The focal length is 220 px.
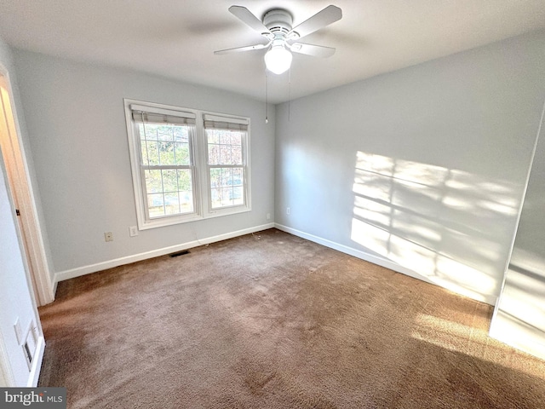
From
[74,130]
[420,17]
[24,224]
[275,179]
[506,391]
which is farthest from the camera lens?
[275,179]

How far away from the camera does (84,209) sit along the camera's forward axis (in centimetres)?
256

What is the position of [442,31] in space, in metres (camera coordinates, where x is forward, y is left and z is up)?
(1.78, -1.37, 1.40)

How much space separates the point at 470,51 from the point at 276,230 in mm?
3512

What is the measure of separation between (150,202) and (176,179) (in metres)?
0.48

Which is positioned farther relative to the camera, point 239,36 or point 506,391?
point 239,36

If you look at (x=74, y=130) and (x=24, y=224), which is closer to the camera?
(x=24, y=224)

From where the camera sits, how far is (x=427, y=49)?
2.07 m

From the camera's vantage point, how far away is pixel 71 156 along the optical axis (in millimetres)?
2422

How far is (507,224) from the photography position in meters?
2.03

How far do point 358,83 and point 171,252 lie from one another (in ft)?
11.5

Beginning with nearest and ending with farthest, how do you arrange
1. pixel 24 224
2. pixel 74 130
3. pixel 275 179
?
pixel 24 224 < pixel 74 130 < pixel 275 179

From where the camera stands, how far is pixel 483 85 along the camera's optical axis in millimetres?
2025

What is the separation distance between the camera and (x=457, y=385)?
4.50 ft

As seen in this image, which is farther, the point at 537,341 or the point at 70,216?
the point at 70,216

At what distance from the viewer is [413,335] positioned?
1.78 m

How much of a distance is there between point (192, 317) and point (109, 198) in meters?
1.84

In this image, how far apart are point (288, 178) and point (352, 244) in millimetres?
1644

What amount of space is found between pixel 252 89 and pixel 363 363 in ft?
11.3

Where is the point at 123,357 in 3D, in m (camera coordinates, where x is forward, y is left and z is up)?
(1.55, 1.04, -1.07)

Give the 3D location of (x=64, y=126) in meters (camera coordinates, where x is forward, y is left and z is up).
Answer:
(2.35, 2.22, 0.83)

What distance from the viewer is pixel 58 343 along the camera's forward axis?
5.43 ft

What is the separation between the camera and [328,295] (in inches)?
90.5
